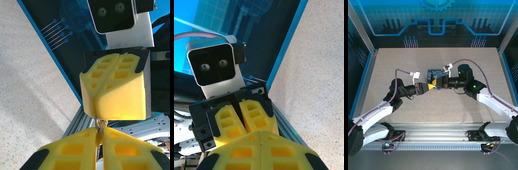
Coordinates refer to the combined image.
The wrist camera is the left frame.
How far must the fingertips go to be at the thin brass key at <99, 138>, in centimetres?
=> Around 0.8 centimetres
